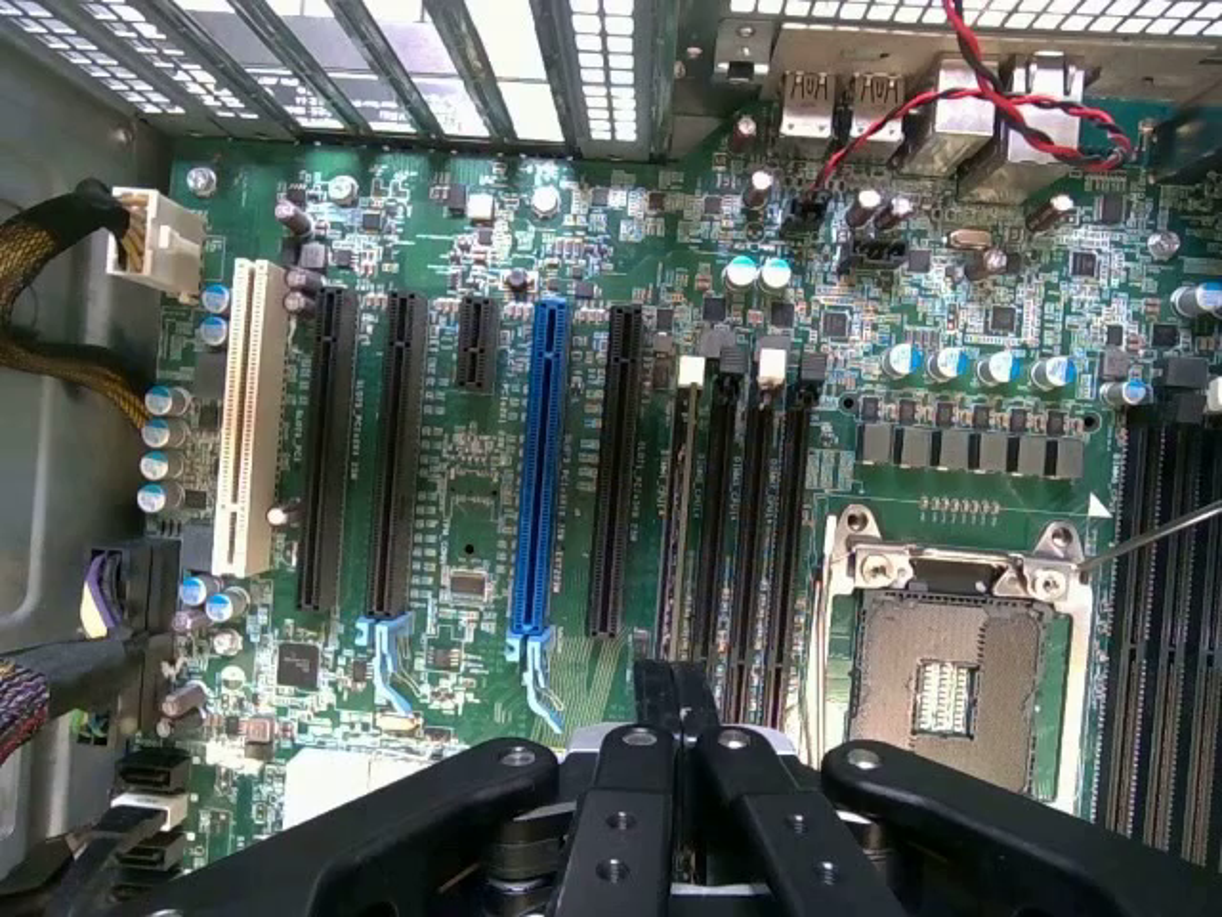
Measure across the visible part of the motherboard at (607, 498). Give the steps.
True size ≈ 27.4 cm
Opposite edges: (142, 503), (1131, 493)
Size in the image = √((1131 - 142)² + (503 - 493)²) = 989 px
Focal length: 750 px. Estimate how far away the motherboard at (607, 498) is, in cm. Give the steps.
Depth = focal length × true size / size in the image = 750 × 27.4 / 989 = 20.8 cm
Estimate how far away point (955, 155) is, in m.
0.19
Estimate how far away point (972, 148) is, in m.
0.19
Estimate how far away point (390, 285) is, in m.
0.21
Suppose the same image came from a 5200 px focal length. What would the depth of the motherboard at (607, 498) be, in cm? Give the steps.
Depth = focal length × true size / size in the image = 5200 × 27.4 / 989 = 144.1 cm
